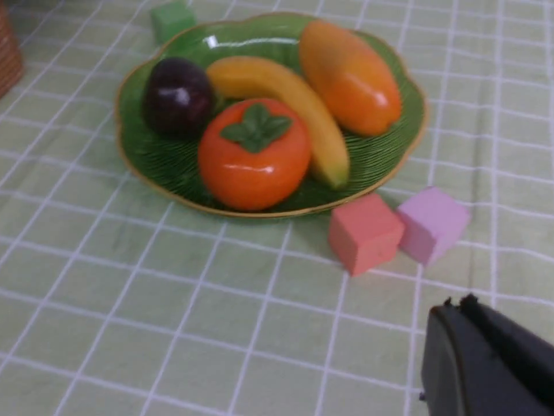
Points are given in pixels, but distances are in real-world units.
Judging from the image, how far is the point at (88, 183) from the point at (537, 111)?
39.4 cm or so.
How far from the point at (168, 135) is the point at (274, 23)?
About 16.4 cm, straight-line.
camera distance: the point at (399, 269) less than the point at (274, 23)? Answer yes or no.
yes
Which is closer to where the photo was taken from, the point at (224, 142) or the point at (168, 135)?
The point at (224, 142).
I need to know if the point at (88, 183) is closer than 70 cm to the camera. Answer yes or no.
yes
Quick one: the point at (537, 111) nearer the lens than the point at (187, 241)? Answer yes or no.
no
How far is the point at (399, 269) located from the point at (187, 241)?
15.2 cm or so.
